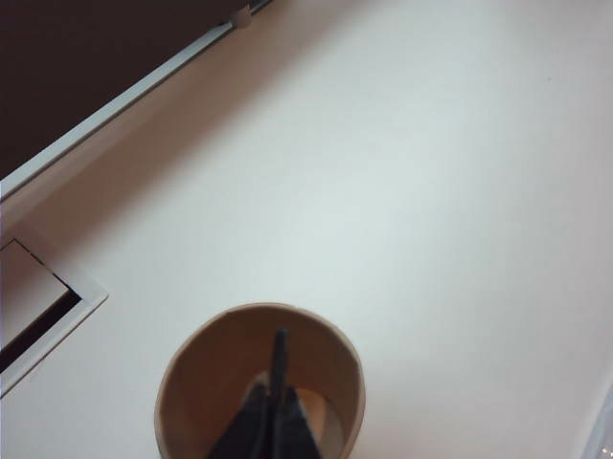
Input: Estimate depth: the spot at (x=124, y=29). A rough figure will do.
Output: The camera is separated from the spot at (x=124, y=29) by 0.37 metres.
Input: Could you estimate how far the open cup at pixel (x=206, y=368) is from the camera? A rough figure will do.
Output: Along the camera's viewing axis, the open cup at pixel (x=206, y=368) is 0.18 metres out.
Input: Is the spot at (x=373, y=55) in front of the spot at (x=413, y=425), as seen from the camera?
Output: No
Input: What is the distance between the camera and the spot at (x=2, y=99)? A rough figure will do.
Output: The spot at (x=2, y=99) has a depth from the camera of 0.31 metres.
